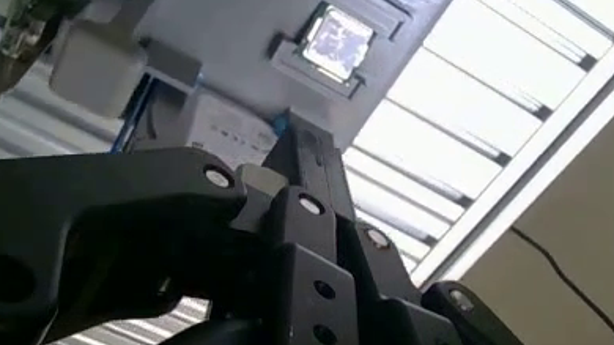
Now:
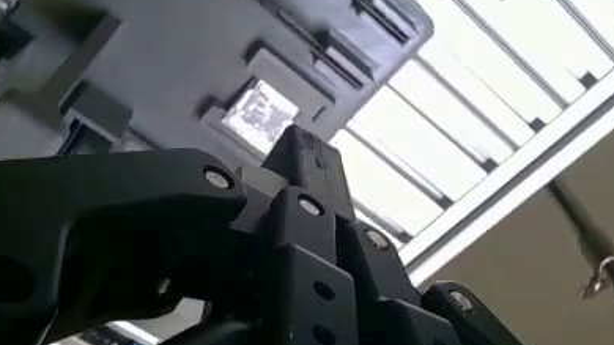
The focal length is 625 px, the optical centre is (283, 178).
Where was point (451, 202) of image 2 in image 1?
[549, 112]
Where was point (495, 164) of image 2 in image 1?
[593, 60]
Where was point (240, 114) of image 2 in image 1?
[312, 45]
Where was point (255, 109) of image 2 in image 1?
[328, 37]
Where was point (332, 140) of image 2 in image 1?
[413, 61]
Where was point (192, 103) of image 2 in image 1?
[261, 42]
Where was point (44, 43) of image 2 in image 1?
[102, 3]
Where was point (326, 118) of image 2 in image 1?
[404, 36]
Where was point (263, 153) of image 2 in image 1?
[342, 84]
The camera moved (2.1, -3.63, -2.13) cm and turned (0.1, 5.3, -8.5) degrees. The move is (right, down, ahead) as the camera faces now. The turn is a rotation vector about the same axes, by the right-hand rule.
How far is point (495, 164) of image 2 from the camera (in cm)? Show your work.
Match in image 1: (593, 60)
Lens distortion: small
Corrected for the turn = (593, 60) rotated by (-0.1, -5.3, 8.5) degrees = (537, 107)
Shift in y = 107 - 164 = -57 px
Pixels from centre = 107 - 178 = -71 px
Depth = (focal length * move down - pixels from centre * move ahead) / shift = (625 * (-3.63) - (-71) * (-2.13)) / (-57) = (-2268.75 - 151.23) / (-57) = -2419.98 / (-57) = 42.5 cm
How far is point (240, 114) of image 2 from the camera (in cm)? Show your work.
Match in image 1: (312, 45)
Lens distortion: small
Corrected for the turn = (312, 45) rotated by (-0.1, -5.3, 8.5) degrees = (274, 48)
Shift in y = 48 - 114 = -66 px
Pixels from centre = 48 - 178 = -130 px
Depth = (focal length * move down - pixels from centre * move ahead) / shift = (625 * (-3.63) - (-130) * (-2.13)) / (-66) = (-2268.75 - 276.9) / (-66) = -2545.65 / (-66) = 38.6 cm
